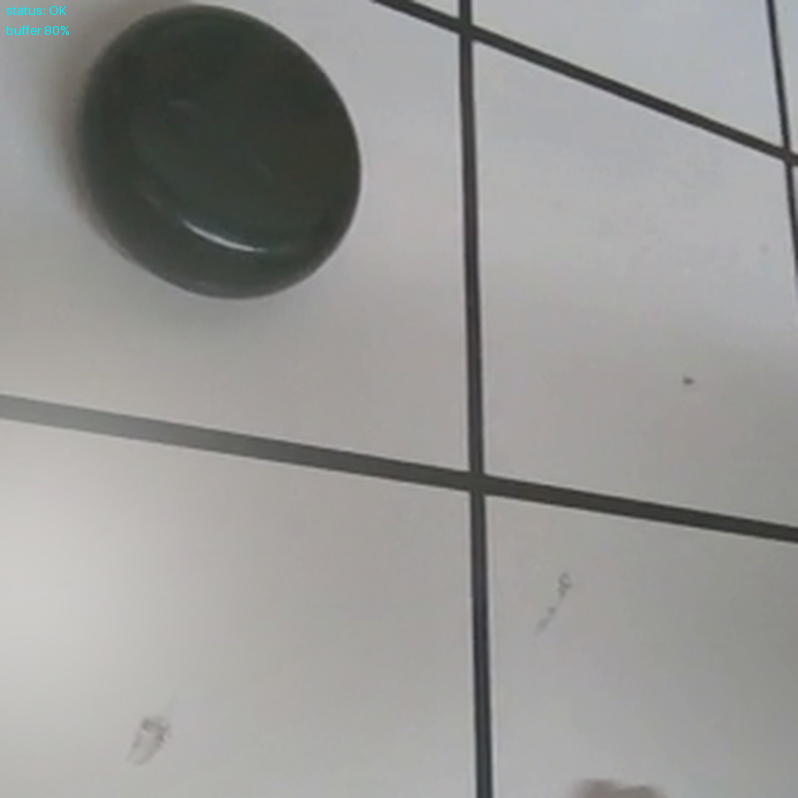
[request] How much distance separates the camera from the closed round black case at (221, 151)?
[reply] 18.0 cm.
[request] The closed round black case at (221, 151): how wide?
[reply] 4.9 cm.
